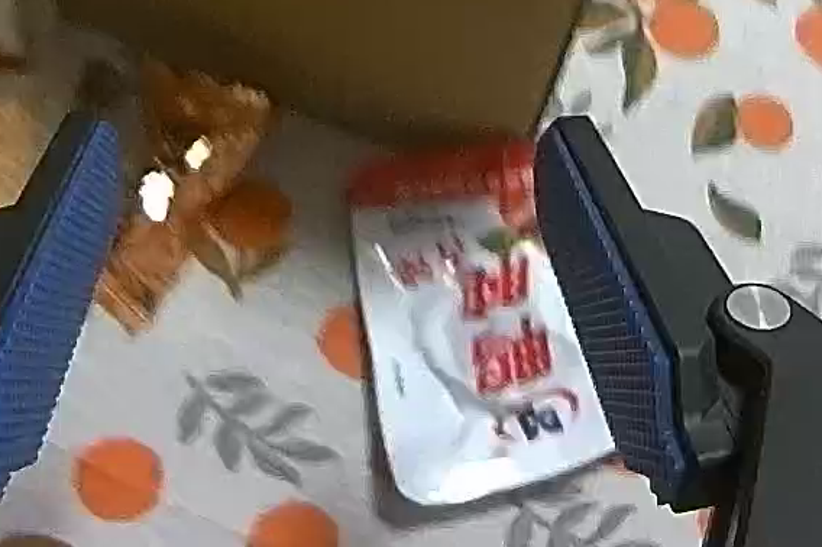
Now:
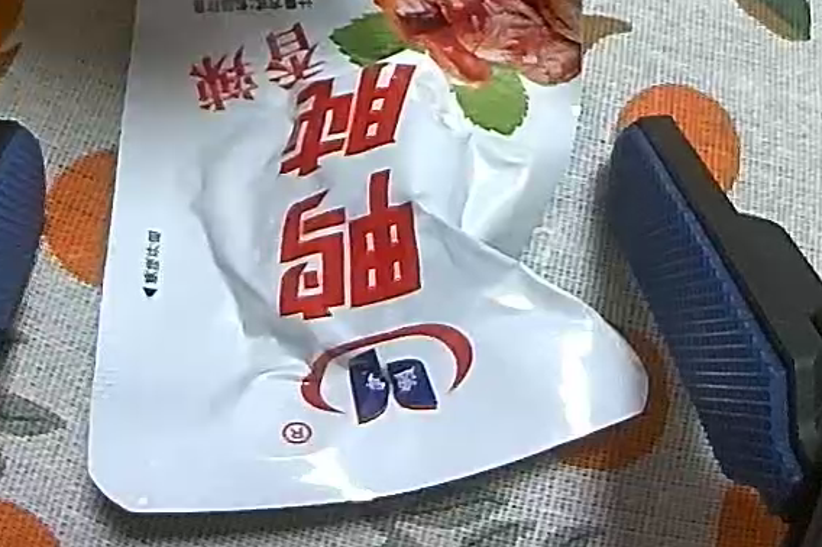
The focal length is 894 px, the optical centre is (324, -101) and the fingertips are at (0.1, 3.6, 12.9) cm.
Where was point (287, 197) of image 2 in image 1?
[470, 331]
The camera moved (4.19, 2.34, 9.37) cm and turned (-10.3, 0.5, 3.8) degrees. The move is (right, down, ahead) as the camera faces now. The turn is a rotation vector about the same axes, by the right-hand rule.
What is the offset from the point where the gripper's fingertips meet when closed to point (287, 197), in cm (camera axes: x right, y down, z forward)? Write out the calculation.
Match in image 1: (470, 331)
Lens distortion: too large to triangulate
Depth ~ 10.6 cm
Right of the camera ~ -0.5 cm
Down from the camera ~ 3.7 cm
From the fingertips = (right, down, depth) - fingertips = (-0.5, 3.7, 10.6) - (0.1, 3.6, 12.9) = (-0.6, 0.1, -2.3) cm
If I closed now, would that point be between the fingertips? yes
